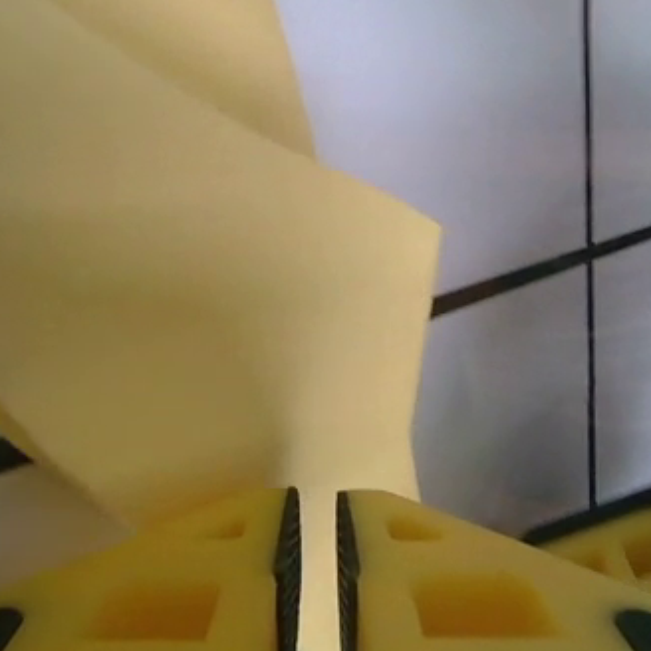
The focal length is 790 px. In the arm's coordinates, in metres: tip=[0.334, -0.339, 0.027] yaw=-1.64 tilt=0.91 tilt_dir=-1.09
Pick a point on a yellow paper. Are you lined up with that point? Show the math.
Yellow paper: at (181, 302)
Spot straight below the gripper: (223, 489)
Error right in the picture ≈ -0.013 m
Error up in the picture ≈ 0.026 m
Picture right, in the arm's axes = (cos(yaw), sin(yaw)) = (cos(-1.64), sin(-1.64)) = (-0.069, -0.998)
Picture up, in the arm's axes = (-sin(yaw), cos(yaw)) = (0.998, -0.069)
Move = error right × picture right + error up × picture up = -0.013 × (-0.069, -0.998) + 0.026 × (0.998, -0.069) = (0.027, 0.011) m
New position = tip + move = (0.334, -0.339) + (0.027, 0.011) = (0.361, -0.328) m
Length of the move = √(0.027² + 0.011²) = 0.029 m
Lined up (within 0.02 m)? 0.029 ≥ 0.02, so no
